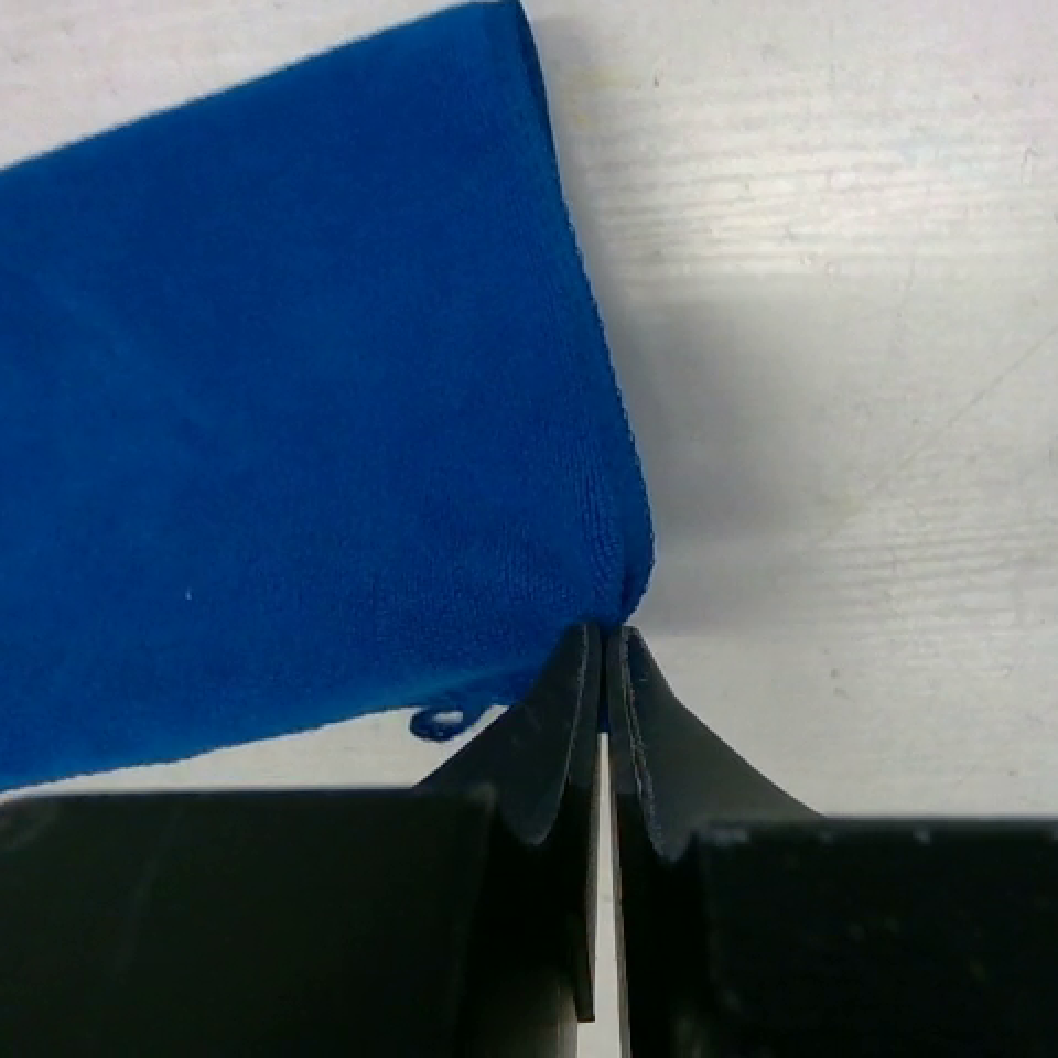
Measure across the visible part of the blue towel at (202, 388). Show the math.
Real size ≈ 12.8 cm
Endpoints: (136, 124), (288, 731)
Size in pixels = √((288 - 136)² + (731 - 124)²) = 626 px
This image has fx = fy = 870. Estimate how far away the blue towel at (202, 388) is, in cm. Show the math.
Distance = focal length × real size / size in pixels = 870 × 12.8 / 626 = 17.8 cm
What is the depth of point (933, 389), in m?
0.19
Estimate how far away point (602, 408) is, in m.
0.16
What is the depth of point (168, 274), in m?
0.17
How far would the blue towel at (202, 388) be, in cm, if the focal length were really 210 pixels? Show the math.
Distance = focal length × real size / size in pixels = 210 × 12.8 / 626 = 4.3 cm
